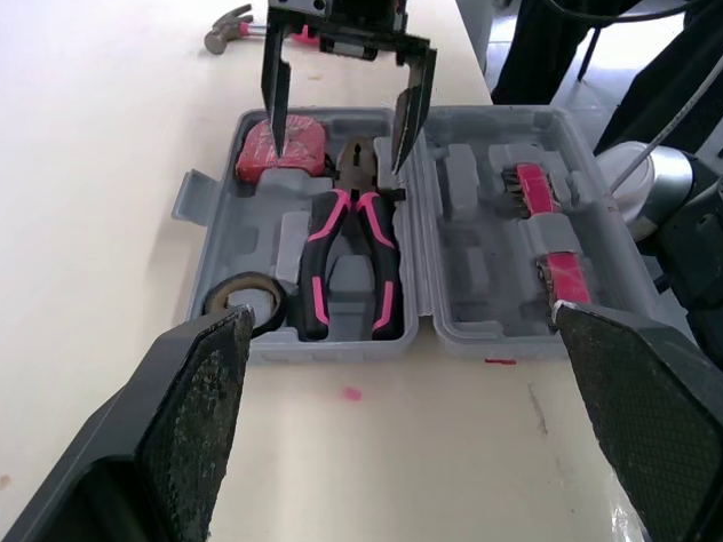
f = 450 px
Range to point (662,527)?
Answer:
Approximately 66 mm.
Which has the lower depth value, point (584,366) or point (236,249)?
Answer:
Point (584,366).
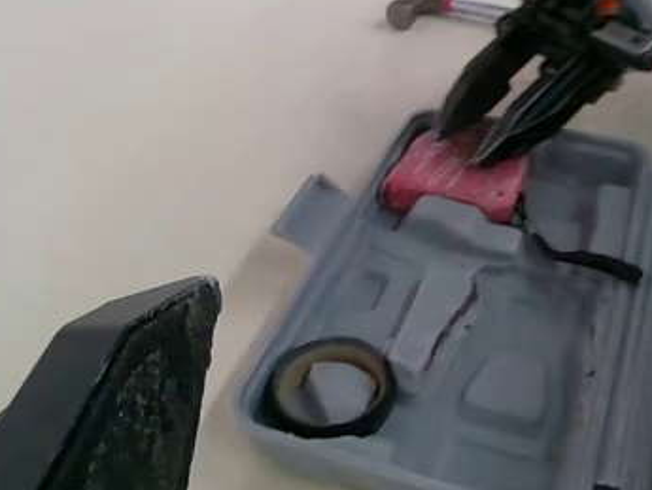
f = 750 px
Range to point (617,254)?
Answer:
Approximately 282 mm.
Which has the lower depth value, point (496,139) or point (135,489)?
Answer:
Point (135,489).
